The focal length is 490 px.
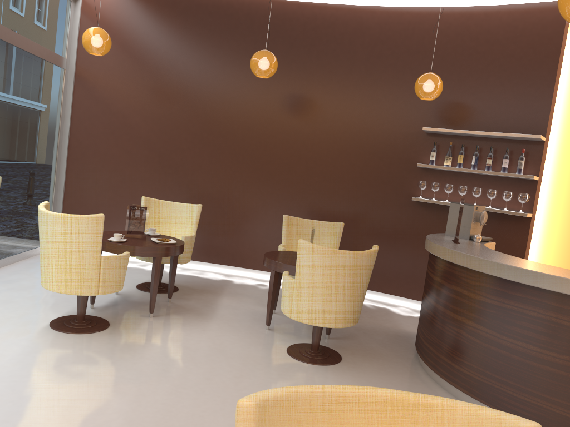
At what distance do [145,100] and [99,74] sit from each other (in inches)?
28.1

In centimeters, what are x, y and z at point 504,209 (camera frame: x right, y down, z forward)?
(252, -4, 568)

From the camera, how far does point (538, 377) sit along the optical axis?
3206mm

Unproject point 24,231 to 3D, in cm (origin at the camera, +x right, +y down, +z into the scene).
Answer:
(-324, 23, 615)

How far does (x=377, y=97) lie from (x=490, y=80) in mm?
1360

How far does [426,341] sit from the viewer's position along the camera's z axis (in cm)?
417

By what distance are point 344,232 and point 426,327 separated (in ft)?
8.51

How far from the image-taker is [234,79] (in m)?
6.77

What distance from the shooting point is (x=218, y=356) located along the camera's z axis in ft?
12.9

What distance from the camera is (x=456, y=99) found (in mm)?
6088

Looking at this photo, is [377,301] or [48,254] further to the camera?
[377,301]

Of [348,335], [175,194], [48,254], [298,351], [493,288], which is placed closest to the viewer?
[493,288]

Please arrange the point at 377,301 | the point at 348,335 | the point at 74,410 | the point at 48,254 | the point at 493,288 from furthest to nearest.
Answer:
the point at 377,301 > the point at 348,335 > the point at 48,254 > the point at 493,288 > the point at 74,410

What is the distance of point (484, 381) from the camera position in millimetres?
3482

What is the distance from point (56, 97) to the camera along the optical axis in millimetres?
6526

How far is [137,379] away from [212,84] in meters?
4.50

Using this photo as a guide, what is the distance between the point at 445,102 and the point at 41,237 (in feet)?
15.7

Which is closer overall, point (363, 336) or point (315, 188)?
point (363, 336)

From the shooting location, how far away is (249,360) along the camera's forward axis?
3.93 metres

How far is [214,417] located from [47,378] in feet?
3.75

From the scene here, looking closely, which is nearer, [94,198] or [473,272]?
[473,272]

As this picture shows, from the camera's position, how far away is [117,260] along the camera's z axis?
13.2 feet

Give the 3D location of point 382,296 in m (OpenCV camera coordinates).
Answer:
(1.31, 1.12, 6.63)
